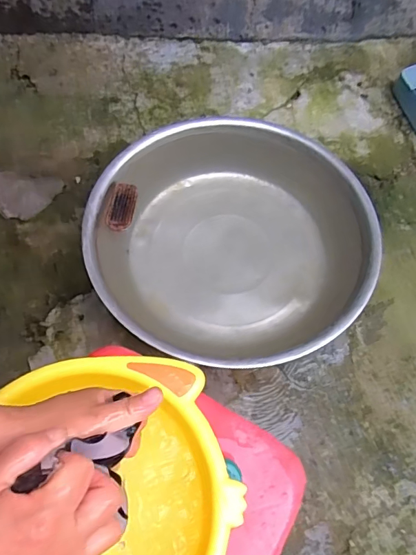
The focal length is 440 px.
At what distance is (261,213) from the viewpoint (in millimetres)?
1141

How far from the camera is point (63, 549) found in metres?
0.260

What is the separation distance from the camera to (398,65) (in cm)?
140.6

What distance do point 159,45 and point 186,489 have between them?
1.346 metres

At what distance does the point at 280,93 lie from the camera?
1.375 meters

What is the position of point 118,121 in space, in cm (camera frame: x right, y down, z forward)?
(-26.9, -46.7, 131.3)

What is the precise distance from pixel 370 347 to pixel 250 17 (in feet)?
3.395

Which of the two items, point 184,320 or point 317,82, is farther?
point 317,82

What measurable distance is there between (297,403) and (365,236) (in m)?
0.408

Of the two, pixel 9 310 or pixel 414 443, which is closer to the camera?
pixel 414 443

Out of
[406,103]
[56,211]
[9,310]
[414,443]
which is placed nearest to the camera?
[414,443]

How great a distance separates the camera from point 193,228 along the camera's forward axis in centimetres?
111.3

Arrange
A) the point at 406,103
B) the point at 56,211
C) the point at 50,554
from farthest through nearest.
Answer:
the point at 406,103, the point at 56,211, the point at 50,554

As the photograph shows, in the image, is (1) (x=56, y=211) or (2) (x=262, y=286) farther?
(1) (x=56, y=211)

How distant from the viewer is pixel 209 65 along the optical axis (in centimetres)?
139.8

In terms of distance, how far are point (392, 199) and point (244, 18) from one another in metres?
0.709

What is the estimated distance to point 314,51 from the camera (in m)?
1.417

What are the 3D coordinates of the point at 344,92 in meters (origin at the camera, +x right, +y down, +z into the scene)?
(0.429, -0.581, 1.377)

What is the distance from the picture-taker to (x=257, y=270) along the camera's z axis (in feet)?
3.540

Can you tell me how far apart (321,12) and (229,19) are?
28.1 cm

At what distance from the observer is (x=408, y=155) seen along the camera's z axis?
130.1cm

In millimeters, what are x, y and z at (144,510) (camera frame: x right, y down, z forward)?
(-59, 219, 412)

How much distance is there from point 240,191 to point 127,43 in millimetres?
633
